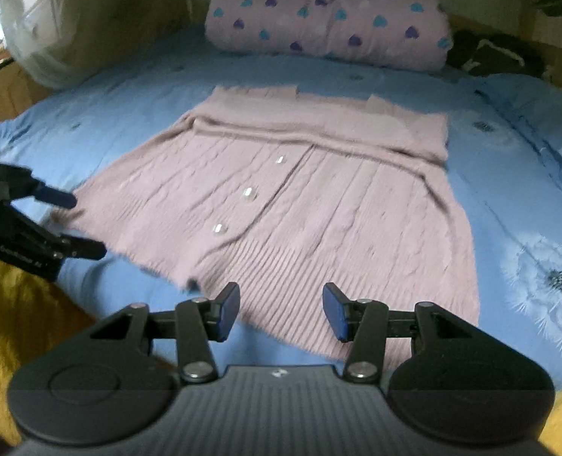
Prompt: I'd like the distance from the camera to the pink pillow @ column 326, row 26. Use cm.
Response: 69.6

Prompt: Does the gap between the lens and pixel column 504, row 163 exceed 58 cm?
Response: No.

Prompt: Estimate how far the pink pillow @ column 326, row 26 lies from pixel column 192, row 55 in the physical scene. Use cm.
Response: 61.8

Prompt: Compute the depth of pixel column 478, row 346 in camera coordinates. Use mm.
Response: 55

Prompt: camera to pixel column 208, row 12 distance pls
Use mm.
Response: 786

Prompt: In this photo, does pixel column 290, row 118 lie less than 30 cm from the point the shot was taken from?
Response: No.

